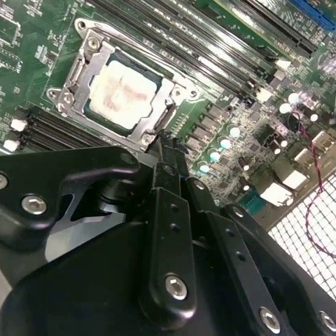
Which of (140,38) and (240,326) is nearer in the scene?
(240,326)

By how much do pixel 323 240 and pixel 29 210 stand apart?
20.2 centimetres

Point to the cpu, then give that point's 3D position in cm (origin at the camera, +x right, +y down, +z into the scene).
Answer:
(122,94), at (-3.4, -5.5, 20.4)

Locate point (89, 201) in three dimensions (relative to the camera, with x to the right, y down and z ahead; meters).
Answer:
(-0.030, 0.013, 0.104)

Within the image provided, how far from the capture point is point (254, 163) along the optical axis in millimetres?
253

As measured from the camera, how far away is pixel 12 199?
0.215 ft

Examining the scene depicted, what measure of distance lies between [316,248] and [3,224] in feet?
0.677

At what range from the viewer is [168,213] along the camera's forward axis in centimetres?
8.8

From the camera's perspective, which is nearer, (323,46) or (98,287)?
(98,287)

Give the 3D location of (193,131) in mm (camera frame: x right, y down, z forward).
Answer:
(20, -30, 227)

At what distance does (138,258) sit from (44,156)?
0.044m

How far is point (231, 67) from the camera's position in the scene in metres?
0.206

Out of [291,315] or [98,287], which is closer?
[98,287]

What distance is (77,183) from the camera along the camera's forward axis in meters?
0.088

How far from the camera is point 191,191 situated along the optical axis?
0.389 feet

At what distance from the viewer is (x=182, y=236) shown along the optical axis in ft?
0.266

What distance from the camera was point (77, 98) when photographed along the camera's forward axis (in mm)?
205

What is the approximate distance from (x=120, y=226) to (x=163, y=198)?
0.061 feet
